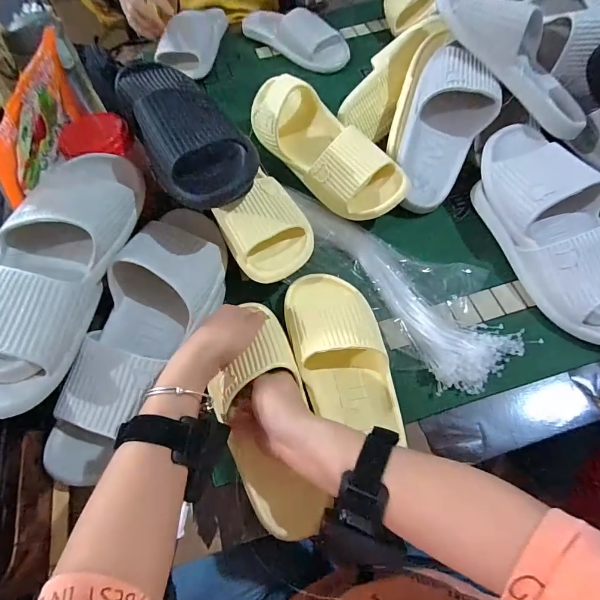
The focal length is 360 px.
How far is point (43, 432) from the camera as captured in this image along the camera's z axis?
0.382 meters

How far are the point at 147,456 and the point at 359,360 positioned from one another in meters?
0.237

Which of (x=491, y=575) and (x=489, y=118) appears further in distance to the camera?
(x=489, y=118)

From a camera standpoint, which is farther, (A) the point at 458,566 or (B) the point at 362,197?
(B) the point at 362,197

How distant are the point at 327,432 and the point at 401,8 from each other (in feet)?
2.683

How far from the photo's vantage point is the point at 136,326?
0.402m

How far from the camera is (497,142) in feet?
1.619

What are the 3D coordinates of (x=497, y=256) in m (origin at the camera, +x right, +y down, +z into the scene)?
(0.269, -0.060, 0.490)

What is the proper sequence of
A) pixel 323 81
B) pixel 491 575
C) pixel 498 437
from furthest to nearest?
pixel 323 81 → pixel 498 437 → pixel 491 575

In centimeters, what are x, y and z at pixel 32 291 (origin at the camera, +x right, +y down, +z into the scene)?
(-25.3, -0.8, 34.2)

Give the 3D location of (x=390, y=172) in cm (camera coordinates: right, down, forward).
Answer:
(12.5, -17.7, 49.9)

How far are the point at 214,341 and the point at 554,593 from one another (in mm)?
287

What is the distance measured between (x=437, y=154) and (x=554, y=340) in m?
0.291

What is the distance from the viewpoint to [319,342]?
37.9cm

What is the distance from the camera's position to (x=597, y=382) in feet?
1.344

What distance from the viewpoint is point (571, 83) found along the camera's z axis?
514mm

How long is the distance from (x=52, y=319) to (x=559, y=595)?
0.431 metres

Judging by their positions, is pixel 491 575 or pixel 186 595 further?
pixel 186 595

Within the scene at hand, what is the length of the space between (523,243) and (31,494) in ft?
2.011

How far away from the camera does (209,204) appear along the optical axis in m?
0.365

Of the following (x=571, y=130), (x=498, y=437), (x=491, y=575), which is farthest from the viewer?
(x=571, y=130)

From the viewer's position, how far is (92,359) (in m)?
0.376

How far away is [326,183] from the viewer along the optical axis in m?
0.499
